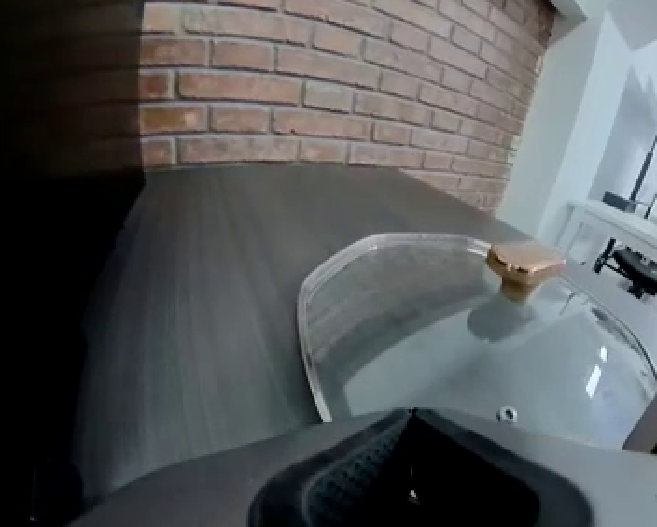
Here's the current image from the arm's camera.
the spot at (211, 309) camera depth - 8 inches
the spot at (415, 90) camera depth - 25 inches
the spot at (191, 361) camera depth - 6 inches
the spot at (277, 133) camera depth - 23 inches
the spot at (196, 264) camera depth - 10 inches
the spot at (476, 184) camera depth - 35 inches
